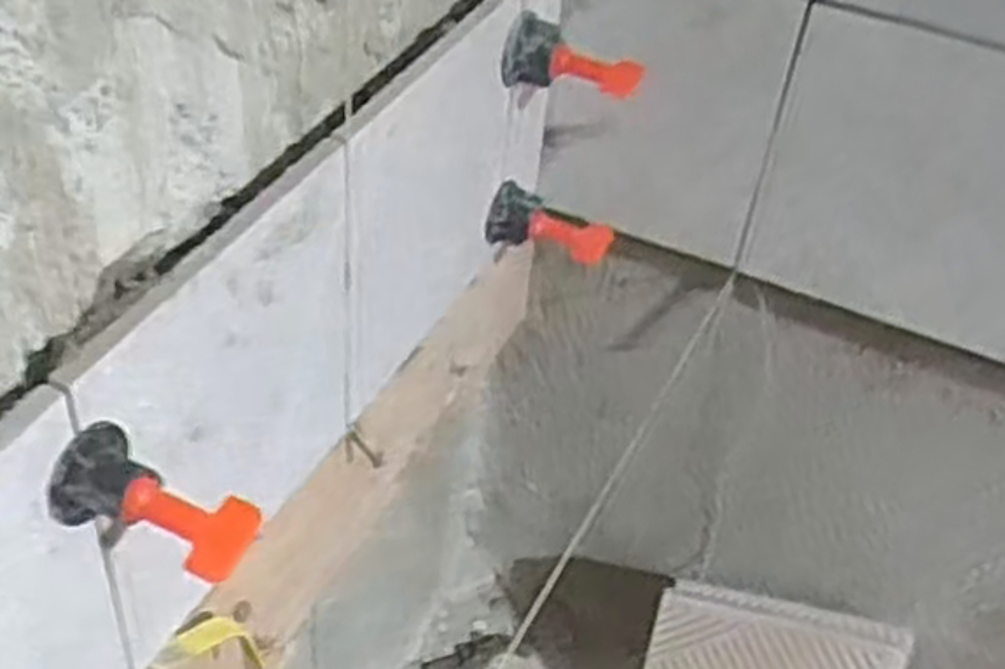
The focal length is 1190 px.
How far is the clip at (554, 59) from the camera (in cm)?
53.6
